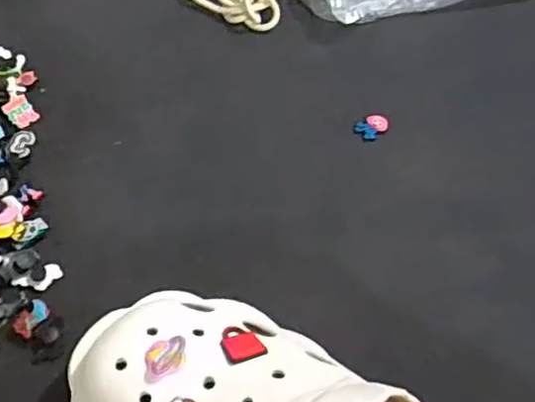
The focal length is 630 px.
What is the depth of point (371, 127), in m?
0.539
